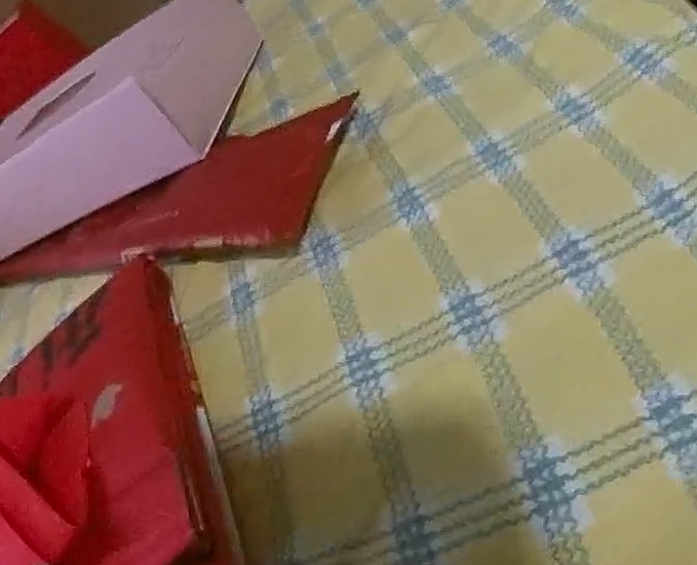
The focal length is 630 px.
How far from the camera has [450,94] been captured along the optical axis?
206 millimetres

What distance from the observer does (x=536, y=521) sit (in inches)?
4.42

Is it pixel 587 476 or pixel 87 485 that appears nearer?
pixel 587 476

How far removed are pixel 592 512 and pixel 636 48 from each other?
14.0cm

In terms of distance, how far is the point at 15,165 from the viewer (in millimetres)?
240

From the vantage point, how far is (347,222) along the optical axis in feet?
0.63

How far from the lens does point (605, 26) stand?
188 millimetres

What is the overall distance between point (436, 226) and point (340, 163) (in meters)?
0.05

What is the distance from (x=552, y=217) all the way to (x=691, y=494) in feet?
0.25

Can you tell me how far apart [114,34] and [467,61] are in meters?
0.57

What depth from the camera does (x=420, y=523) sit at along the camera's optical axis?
0.404 feet

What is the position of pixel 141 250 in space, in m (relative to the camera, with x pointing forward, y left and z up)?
(0.223, 0.075, 0.013)

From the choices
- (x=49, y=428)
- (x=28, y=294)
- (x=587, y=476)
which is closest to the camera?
(x=587, y=476)

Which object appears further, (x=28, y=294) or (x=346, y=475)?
(x=28, y=294)

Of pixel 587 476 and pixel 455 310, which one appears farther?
pixel 455 310

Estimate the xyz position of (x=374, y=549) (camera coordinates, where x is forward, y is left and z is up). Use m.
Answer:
(0.124, -0.007, -0.054)

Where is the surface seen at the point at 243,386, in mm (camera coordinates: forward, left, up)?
(171, 29, -29)

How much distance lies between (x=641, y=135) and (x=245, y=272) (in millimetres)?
128

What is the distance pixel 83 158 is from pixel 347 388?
0.496ft

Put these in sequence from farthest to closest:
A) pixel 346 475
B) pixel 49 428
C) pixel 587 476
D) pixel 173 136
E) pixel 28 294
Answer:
pixel 28 294 → pixel 173 136 → pixel 49 428 → pixel 346 475 → pixel 587 476

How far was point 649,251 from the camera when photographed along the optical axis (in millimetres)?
137

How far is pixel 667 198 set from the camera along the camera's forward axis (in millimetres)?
143

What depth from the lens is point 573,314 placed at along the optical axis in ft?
0.45
